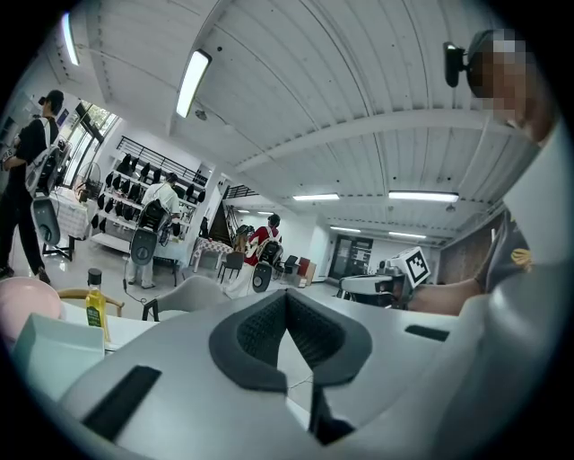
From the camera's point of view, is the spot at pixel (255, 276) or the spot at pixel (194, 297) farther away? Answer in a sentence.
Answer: Of the spot at pixel (194, 297) and the spot at pixel (255, 276), the more distant from the viewpoint is the spot at pixel (255, 276).
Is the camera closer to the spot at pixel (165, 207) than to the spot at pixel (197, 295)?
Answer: no
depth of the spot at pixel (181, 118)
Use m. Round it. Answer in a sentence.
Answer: The scene depth at the spot at pixel (181, 118) is 1.37 meters.
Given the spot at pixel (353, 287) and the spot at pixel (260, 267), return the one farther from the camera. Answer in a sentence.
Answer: For the spot at pixel (353, 287) versus the spot at pixel (260, 267), the deeper object is the spot at pixel (260, 267).
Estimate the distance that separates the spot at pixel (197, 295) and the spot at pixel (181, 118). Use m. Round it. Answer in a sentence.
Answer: The estimated distance from the spot at pixel (181, 118) to the spot at pixel (197, 295) is 2.36 meters.
